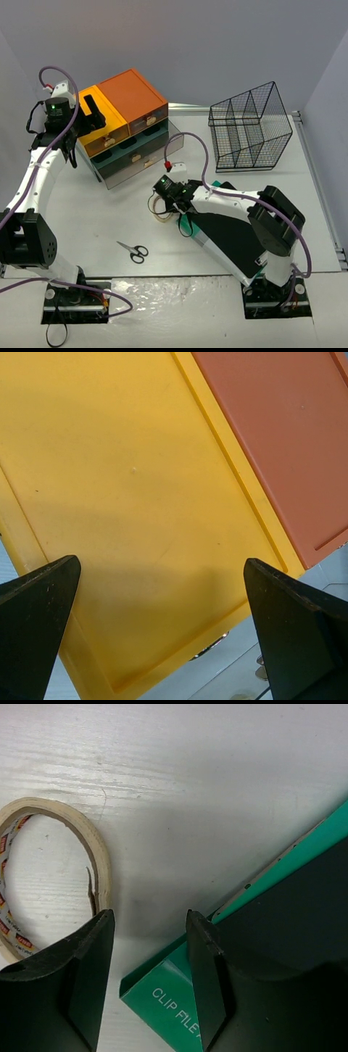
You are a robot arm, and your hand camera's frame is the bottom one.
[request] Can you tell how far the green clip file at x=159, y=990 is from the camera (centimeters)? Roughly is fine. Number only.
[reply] 17
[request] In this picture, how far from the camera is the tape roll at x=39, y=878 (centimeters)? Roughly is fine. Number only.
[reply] 17
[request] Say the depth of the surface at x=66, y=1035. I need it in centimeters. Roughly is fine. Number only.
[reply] 7
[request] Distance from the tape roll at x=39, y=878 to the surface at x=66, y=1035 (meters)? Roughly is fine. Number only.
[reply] 0.11
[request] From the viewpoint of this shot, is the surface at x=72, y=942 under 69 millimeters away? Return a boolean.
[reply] False
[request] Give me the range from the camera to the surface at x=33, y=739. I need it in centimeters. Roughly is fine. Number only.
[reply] 15
